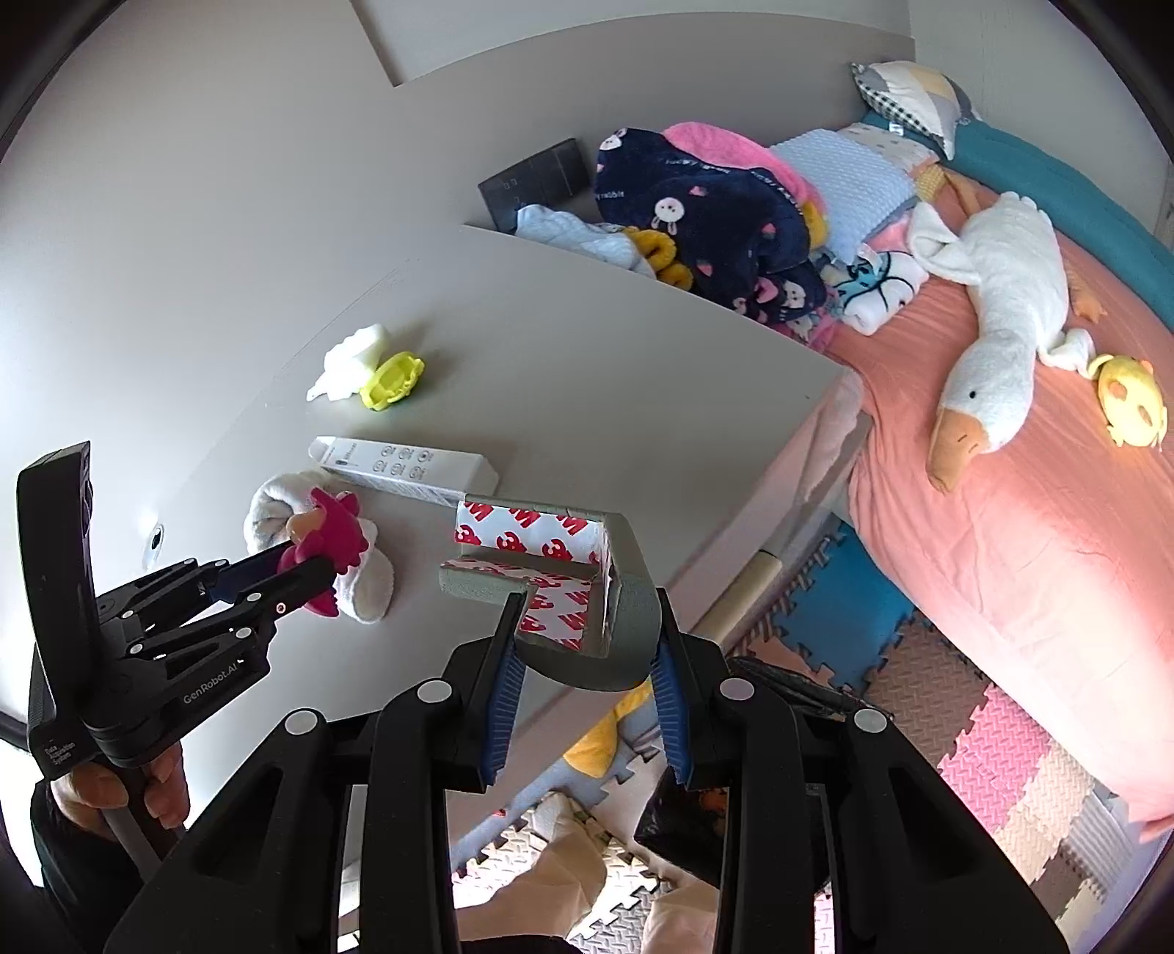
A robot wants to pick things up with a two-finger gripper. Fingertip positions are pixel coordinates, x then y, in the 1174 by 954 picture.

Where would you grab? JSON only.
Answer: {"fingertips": [[349, 401], [404, 334]]}

